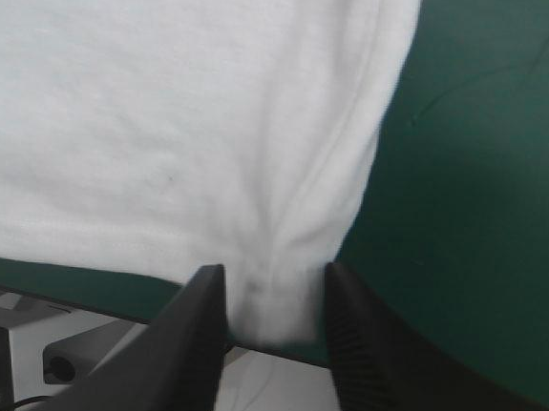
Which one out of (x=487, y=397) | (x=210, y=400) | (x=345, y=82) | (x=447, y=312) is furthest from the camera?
(x=447, y=312)

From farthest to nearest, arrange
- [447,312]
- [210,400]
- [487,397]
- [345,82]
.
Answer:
[447,312] > [345,82] > [210,400] > [487,397]

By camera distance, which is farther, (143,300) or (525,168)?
(143,300)

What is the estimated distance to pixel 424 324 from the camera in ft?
0.56

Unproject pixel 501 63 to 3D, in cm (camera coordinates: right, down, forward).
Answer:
(6.6, -4.2, 13.8)

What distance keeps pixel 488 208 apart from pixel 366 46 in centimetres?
6.7

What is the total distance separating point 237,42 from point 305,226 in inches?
2.58

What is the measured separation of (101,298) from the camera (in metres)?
0.20

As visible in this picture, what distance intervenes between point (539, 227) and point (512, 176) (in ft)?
0.06

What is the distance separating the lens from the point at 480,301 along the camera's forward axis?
16.4 cm

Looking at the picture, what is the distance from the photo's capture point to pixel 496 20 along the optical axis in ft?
0.44

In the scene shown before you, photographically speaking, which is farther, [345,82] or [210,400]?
[345,82]

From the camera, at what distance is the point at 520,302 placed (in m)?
0.16

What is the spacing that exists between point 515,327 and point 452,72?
8.8 cm

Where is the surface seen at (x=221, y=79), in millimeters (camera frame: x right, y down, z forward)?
(-18, -42, 153)

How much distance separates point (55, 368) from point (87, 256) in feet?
0.74

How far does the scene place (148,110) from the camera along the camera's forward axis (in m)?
0.16

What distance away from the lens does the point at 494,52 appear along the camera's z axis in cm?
13.7

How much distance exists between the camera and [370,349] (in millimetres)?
82

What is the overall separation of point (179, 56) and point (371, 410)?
0.12m

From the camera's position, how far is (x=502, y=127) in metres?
0.14

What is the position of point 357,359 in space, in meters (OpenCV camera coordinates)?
(0.015, 0.028, 0.088)

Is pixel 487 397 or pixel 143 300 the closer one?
pixel 487 397
